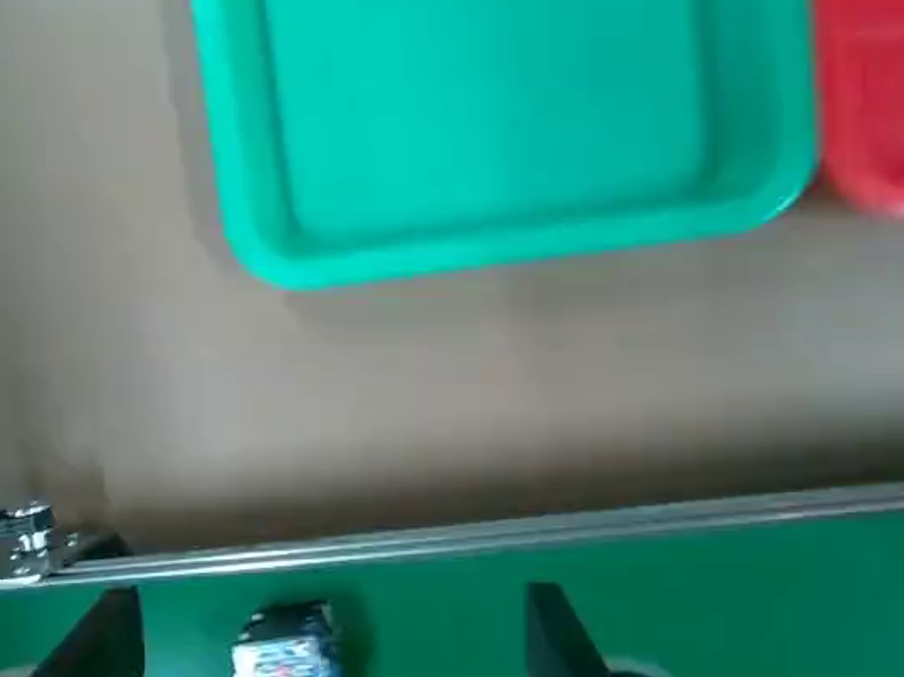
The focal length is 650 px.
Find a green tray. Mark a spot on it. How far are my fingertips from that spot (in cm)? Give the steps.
Where the fingertips would meet: at (339, 588), depth ≈ 15.6 cm
Green tray: at (499, 99), depth ≈ 31.6 cm
Forward = object depth − fingertip depth = 31.6 − 15.6 = 16.0 cm
Right of the fingertips ≈ 6.9 cm
Down from the fingertips ≈ -18.2 cm
Total distance = √(forward² + right² + down²) = √(16.0² + 6.9² + (-18.2)²) = 25.2 cm
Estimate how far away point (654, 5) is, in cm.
30.3
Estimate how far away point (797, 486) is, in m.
0.319
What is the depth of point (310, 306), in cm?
33.9
